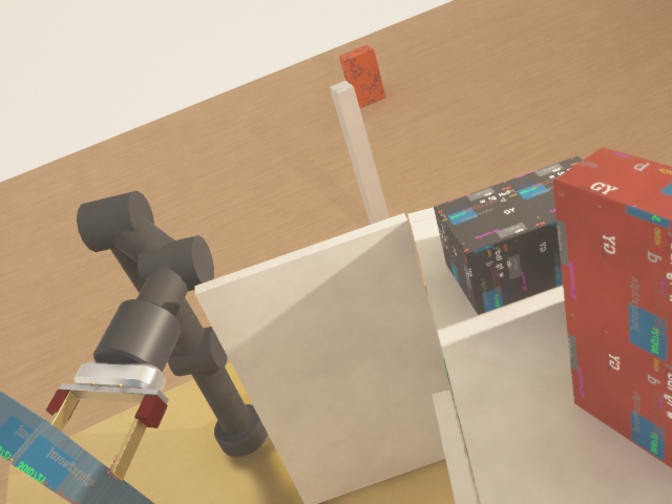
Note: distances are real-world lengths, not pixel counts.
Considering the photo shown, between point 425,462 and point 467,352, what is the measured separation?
43.1 cm

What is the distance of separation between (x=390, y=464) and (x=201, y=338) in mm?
302

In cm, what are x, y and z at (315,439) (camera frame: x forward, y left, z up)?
(81.1, 2.5, -23.3)

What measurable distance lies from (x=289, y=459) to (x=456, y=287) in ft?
1.258

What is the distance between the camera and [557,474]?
1.308ft

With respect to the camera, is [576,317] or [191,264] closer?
[576,317]

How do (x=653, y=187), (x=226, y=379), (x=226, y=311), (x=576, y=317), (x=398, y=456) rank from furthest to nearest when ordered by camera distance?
(x=226, y=379) > (x=398, y=456) > (x=226, y=311) > (x=576, y=317) > (x=653, y=187)

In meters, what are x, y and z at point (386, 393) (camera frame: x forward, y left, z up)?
(0.792, -0.062, -0.171)

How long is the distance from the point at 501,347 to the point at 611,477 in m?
0.128

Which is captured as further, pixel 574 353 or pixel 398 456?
pixel 398 456

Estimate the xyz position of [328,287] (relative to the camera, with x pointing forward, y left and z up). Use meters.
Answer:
(0.690, 0.008, -0.037)

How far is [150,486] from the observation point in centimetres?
98.4

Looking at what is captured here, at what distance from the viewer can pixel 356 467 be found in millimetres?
855

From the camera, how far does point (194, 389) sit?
1.130 metres

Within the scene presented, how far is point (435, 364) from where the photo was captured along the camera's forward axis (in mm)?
782

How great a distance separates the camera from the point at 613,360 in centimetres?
37.3

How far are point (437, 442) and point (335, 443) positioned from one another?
139 mm

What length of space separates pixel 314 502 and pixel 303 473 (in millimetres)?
64

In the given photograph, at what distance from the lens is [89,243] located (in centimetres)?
74.2

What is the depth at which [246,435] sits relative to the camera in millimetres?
967

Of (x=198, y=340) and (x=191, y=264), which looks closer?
(x=191, y=264)

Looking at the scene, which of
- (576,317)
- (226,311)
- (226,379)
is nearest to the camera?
(576,317)

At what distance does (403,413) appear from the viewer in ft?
2.678
